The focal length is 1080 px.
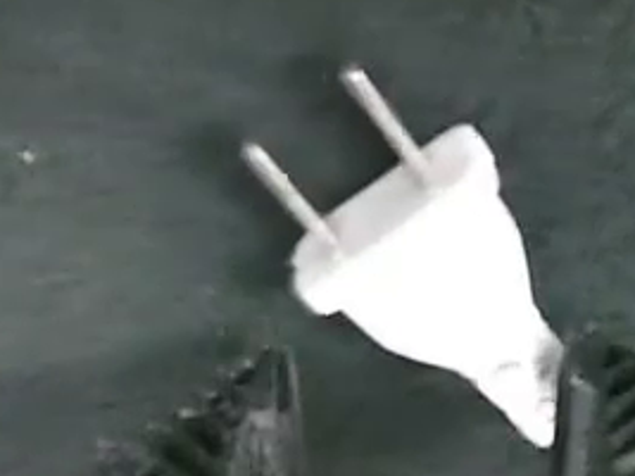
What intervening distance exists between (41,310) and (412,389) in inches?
1.77

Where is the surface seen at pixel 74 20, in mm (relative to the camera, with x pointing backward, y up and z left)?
(-110, 22, 24)

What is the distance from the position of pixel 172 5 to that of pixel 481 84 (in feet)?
0.110

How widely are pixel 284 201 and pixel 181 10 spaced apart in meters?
0.023

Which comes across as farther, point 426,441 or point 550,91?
point 426,441

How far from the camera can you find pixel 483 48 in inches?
4.49

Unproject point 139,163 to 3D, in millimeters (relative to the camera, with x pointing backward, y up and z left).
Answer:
(-118, 8, 19)

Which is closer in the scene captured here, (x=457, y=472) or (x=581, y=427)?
(x=581, y=427)

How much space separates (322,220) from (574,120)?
30 millimetres

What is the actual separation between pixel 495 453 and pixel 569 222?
0.034 meters

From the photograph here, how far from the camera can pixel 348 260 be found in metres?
0.117

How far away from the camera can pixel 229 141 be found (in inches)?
4.61

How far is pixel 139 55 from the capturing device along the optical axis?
4.43 inches

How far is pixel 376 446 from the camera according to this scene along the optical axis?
13.7 centimetres

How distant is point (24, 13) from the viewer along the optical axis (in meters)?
0.110

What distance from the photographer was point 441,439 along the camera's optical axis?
0.137 m

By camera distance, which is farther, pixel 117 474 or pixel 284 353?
pixel 284 353

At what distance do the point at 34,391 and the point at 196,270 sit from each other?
2.5 cm

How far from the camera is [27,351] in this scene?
0.127 metres

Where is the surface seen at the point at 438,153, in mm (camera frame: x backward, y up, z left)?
(-117, 9, -13)

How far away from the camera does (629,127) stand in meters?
0.119
